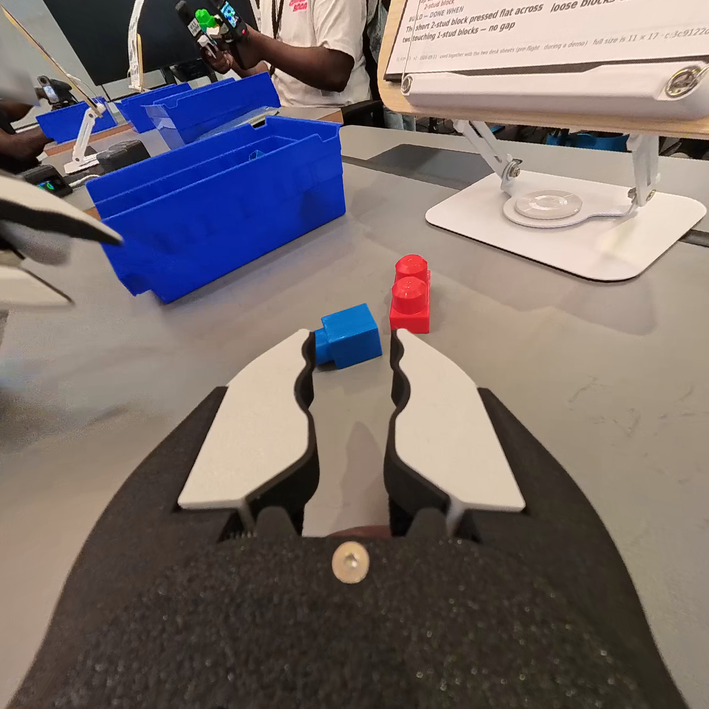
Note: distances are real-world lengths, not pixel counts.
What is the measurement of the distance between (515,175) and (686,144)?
6.094 feet

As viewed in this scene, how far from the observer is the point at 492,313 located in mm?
249

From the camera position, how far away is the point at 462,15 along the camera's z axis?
231 mm

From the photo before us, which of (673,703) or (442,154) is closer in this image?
(673,703)

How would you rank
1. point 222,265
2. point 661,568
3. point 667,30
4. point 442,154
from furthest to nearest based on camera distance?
point 442,154 > point 222,265 > point 667,30 > point 661,568

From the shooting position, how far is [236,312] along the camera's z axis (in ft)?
1.04

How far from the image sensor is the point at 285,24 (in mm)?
1041

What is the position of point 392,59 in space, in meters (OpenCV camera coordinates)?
(0.035, -0.277, 0.282)

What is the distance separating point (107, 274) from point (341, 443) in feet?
1.52

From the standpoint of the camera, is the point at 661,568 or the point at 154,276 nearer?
the point at 661,568

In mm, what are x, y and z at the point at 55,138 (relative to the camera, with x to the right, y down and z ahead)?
(-1354, -979, 1359)

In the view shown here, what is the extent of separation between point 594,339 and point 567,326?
0.02 meters

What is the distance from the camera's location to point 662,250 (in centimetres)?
25.4

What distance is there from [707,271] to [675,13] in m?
0.18

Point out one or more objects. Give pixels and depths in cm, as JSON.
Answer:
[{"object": "blue one-stud block", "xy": [351, 336], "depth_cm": 21.8}, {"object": "red two-stud block", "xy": [410, 297], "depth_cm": 22.7}, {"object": "blue bin", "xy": [229, 214], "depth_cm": 33.0}, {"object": "printed sheet", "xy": [538, 33], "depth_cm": 19.5}]

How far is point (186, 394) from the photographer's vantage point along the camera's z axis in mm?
251

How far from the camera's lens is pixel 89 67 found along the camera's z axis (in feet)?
8.34

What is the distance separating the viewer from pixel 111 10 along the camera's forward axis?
8.050 ft
